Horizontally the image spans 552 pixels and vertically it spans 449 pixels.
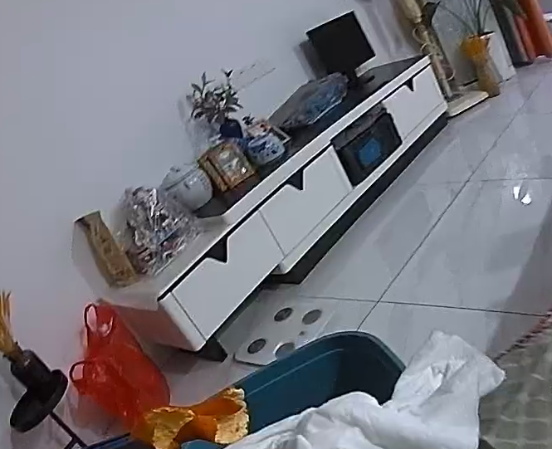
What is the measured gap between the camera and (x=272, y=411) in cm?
41.3

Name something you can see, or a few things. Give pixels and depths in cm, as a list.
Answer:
- bin (314,370): 40.6 cm
- red bag (114,374): 148.9 cm
- peel (197,428): 19.5 cm
- crumpled white tissue (388,432): 12.1 cm

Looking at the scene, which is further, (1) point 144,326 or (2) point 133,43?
(2) point 133,43

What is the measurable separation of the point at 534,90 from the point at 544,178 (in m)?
1.15

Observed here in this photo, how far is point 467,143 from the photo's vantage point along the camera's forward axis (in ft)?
7.71

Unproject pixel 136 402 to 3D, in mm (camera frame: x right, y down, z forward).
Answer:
(-453, 546, 1514)

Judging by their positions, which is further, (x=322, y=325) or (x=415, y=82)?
(x=415, y=82)

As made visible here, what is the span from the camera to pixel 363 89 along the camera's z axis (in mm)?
2405

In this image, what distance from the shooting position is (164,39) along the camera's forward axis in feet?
6.49

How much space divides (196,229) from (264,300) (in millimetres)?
375

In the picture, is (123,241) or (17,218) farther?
(123,241)

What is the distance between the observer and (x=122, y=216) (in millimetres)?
1794

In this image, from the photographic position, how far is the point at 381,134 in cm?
222.6

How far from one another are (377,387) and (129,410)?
4.419 ft

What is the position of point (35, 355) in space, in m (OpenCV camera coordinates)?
(-0.745, 0.361, 1.407)

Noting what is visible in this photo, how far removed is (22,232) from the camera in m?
1.54

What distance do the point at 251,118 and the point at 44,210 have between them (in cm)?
100.2

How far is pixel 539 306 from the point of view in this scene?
120.6cm
